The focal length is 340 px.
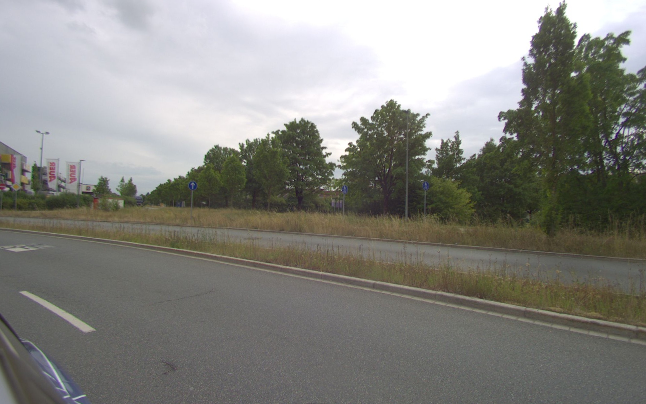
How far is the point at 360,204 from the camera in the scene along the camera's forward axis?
1222 inches

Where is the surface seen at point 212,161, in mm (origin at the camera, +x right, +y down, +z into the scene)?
(-20099, -7313, 63987)

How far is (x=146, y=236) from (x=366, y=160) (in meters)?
18.9

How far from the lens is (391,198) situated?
29.9 m

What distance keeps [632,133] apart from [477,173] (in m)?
31.6

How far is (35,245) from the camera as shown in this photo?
11716 millimetres

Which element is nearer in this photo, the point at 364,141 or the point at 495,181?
the point at 364,141

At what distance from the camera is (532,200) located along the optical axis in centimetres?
4452

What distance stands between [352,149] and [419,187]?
6289mm

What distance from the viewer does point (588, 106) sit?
10100mm

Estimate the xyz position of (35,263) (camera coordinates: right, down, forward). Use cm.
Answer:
(-699, 151, 832)

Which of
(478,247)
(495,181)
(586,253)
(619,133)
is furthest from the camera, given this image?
(495,181)

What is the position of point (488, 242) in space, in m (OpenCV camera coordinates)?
(5.79, 1.38, 11.41)

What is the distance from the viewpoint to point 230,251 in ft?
30.5

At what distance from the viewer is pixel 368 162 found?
99.5ft

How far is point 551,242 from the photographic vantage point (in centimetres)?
1049

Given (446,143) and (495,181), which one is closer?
(446,143)

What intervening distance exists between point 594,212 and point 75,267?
18.8 meters

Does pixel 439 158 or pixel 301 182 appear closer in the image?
pixel 301 182

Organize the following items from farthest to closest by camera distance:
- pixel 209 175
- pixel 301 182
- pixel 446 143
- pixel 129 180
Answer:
1. pixel 129 180
2. pixel 209 175
3. pixel 446 143
4. pixel 301 182

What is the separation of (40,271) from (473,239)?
490 inches

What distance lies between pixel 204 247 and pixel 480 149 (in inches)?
1748

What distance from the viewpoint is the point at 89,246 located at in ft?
36.5
